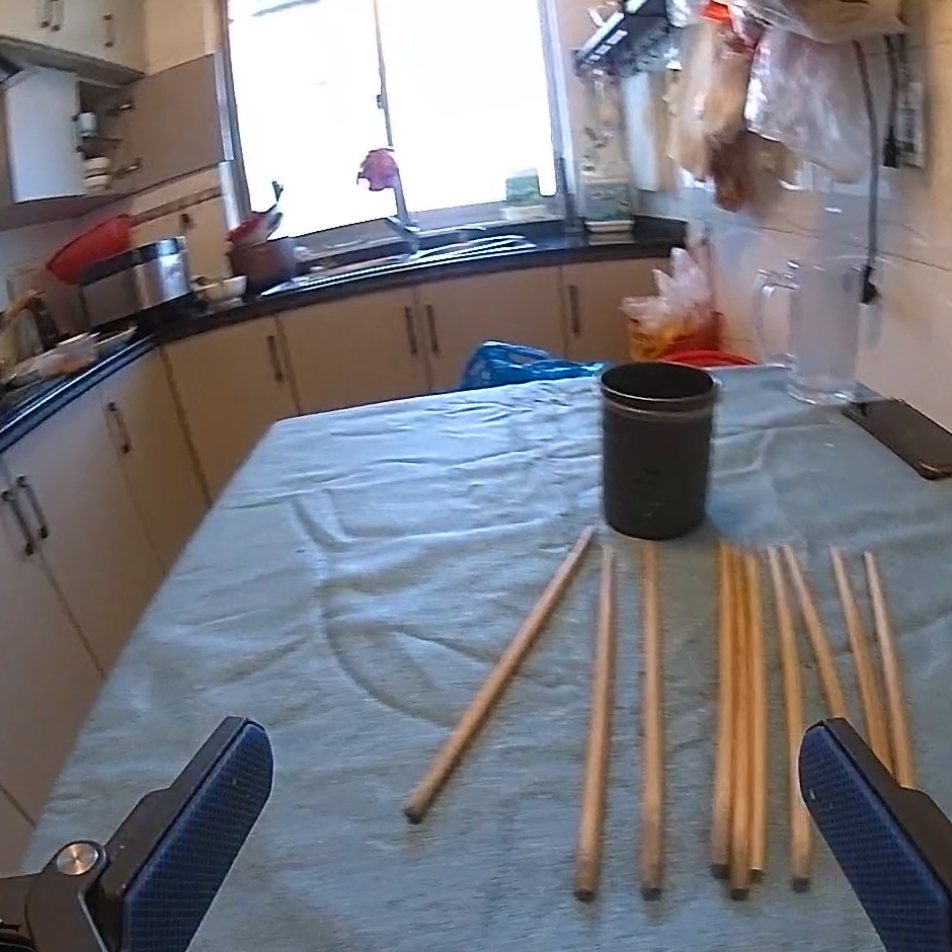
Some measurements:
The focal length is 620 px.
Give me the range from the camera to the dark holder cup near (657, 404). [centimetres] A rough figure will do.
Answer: 36 centimetres
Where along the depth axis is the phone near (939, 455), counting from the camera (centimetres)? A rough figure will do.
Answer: 46 centimetres
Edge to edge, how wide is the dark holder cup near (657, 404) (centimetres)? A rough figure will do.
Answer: 7 centimetres
